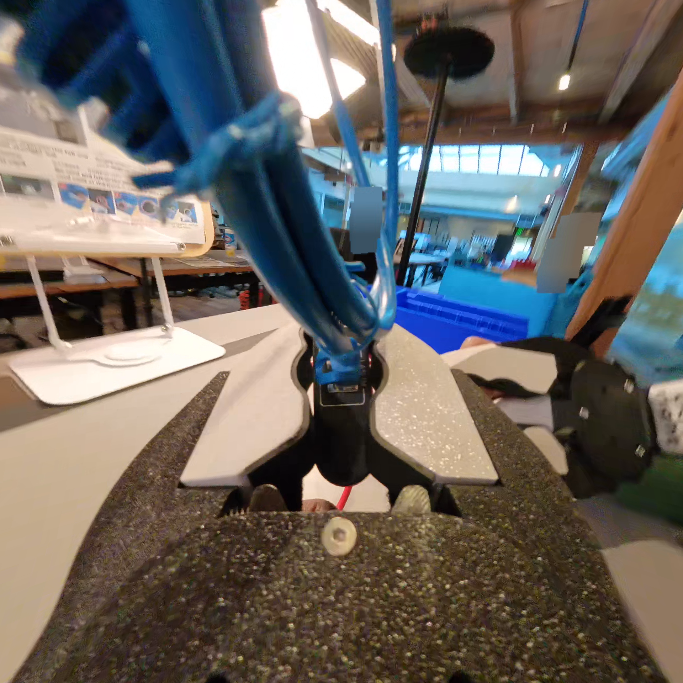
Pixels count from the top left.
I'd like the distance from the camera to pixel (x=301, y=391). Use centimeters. About 8.5 cm
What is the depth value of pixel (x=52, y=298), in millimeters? About 1253 mm
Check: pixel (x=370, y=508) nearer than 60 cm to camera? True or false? True
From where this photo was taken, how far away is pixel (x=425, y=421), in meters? About 0.076 m
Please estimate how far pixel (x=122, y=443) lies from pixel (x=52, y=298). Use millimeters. About 1460 mm
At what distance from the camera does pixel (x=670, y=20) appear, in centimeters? About 253.6 cm
